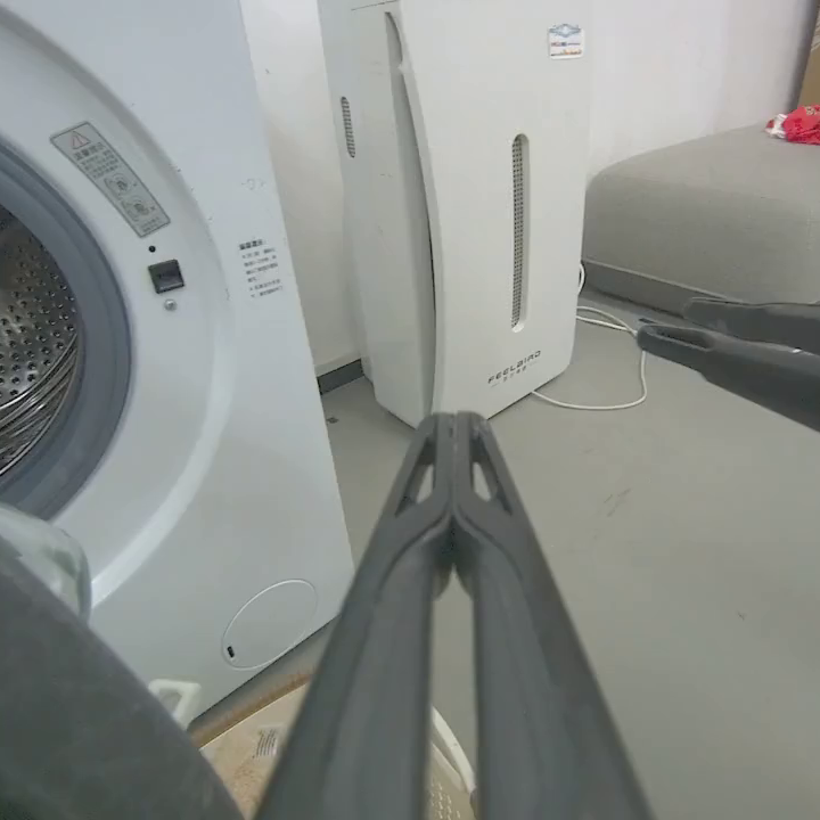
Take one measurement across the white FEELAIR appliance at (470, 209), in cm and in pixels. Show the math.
Real span: about 39.5 cm
Opposite edges: (345, 212), (582, 208)
Span in pixels = sqrt((582 - 345)^2 + (212 - 208)^2) = 237 px
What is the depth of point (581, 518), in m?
0.847
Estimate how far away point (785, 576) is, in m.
0.732
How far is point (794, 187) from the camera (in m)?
1.115
